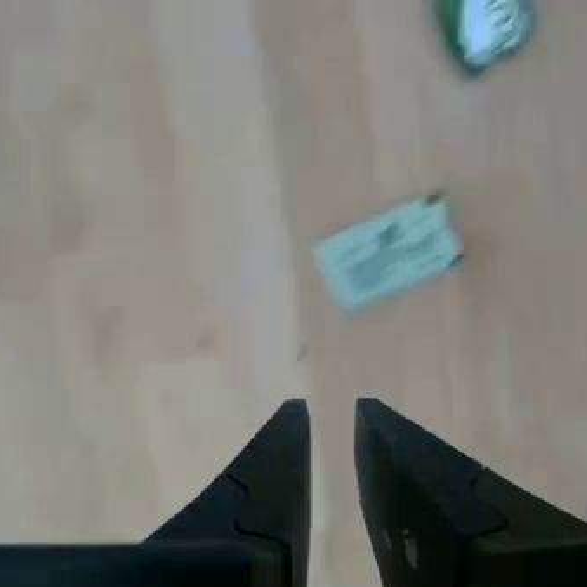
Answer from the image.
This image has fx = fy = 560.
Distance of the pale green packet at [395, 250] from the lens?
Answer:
About 25.0 centimeters.
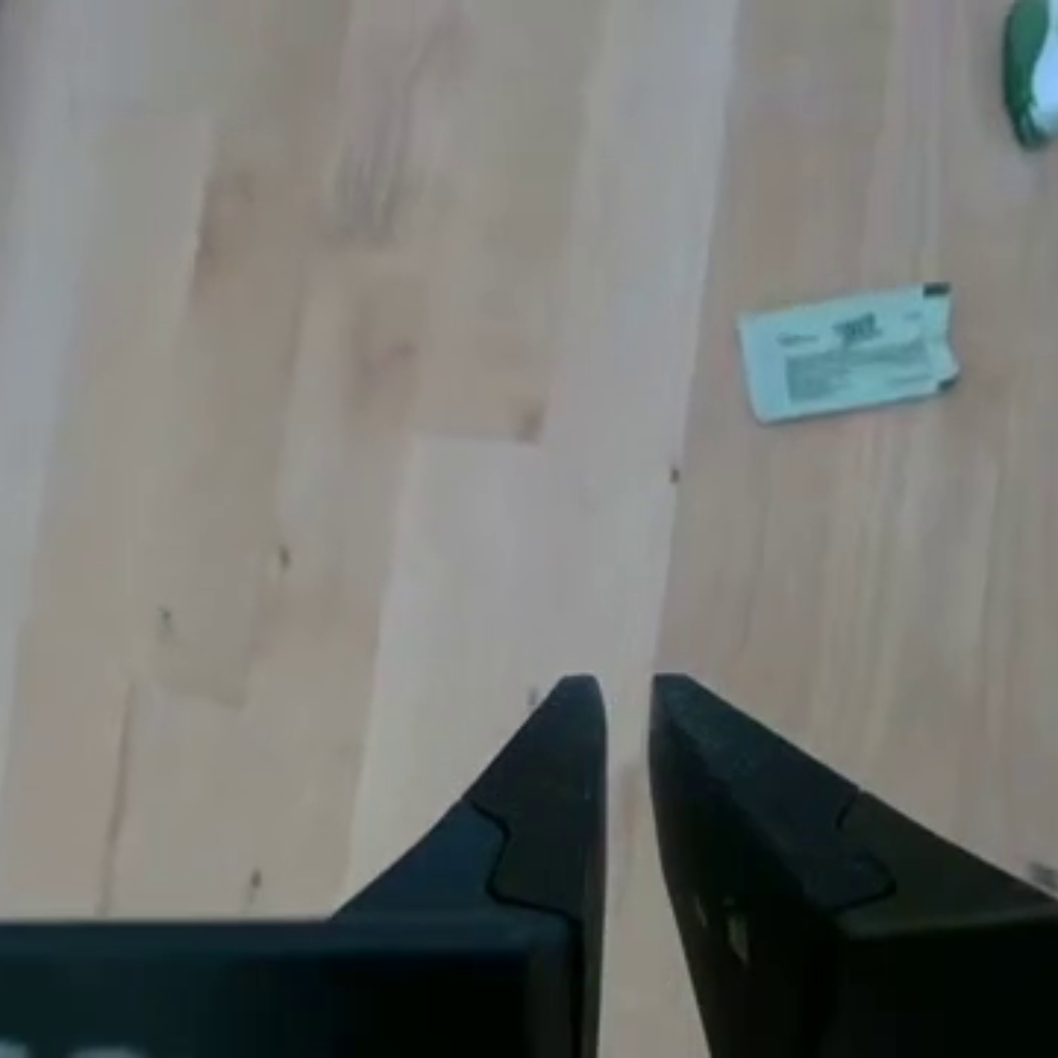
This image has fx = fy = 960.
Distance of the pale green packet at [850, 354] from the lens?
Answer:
About 29.2 centimeters.
